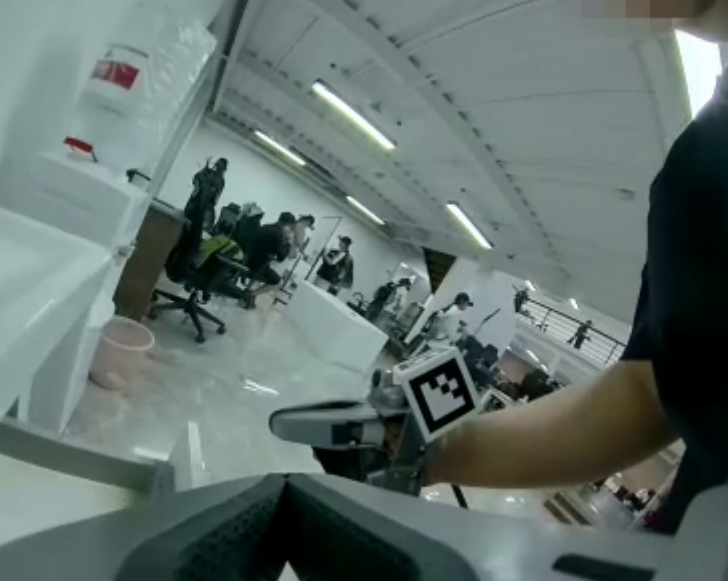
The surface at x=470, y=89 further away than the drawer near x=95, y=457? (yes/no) yes
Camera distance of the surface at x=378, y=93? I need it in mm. roughly 3347 mm
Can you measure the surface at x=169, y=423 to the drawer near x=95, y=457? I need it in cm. roughly 104.5 cm
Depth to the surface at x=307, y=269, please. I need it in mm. roughly 5269 mm
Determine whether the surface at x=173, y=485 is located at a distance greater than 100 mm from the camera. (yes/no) yes
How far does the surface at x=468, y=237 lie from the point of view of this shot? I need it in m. roughly 6.056 m
